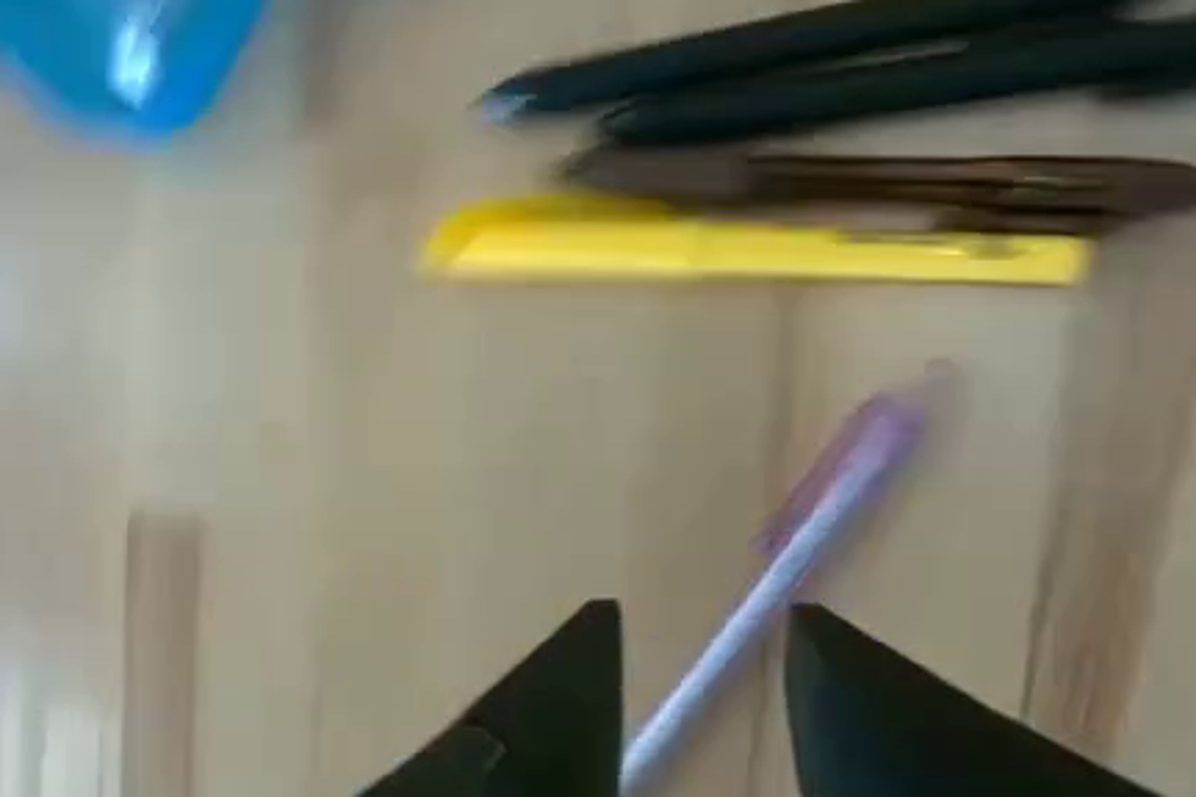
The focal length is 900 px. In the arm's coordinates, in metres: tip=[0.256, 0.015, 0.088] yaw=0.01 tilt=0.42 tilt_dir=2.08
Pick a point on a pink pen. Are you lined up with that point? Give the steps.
Pink pen: at (795, 543)
Where the gripper would land: (756, 577)
Offset right in the image: about 0.009 m
Offset up in the image: about 0.008 m
Image right, in the arm's axes = (cos(yaw), sin(yaw)) = (cos(0.01), sin(0.01)) = (1.000, 0.010)
Image up, in the arm's axes = (-sin(yaw), cos(yaw)) = (-0.010, 1.000)
Move = offset right * image right + offset up * image up = 0.009 * (1.000, 0.010) + 0.008 * (-0.010, 1.000) = (0.009, 0.008) m
Goal = tip + move = (0.256, 0.015) + (0.009, 0.008) = (0.265, 0.023) m
Length of the move = sqrt(0.009^2 + 0.008^2) = 0.012 m
Lined up (within 0.02 m)? 0.012 < 0.02, so yes
